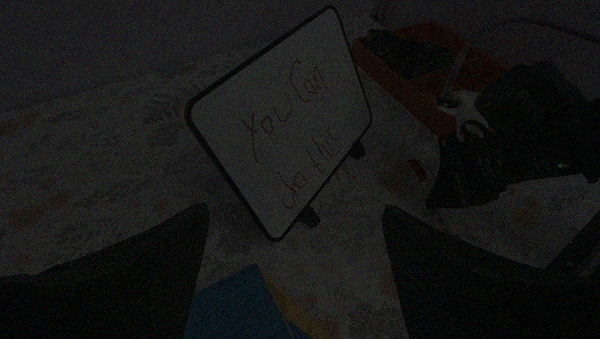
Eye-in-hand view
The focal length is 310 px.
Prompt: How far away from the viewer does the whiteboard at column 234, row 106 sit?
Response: ~0.336 meters

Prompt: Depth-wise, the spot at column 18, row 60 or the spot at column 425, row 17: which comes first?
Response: the spot at column 18, row 60

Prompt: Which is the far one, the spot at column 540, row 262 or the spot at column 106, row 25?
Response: the spot at column 106, row 25

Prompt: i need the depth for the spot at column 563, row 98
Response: ~0.273 meters

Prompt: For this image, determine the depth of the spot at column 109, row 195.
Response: ~0.445 meters

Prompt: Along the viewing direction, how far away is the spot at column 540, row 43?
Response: ~0.616 meters

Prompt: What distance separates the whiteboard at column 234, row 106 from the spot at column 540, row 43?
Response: ~0.658 meters

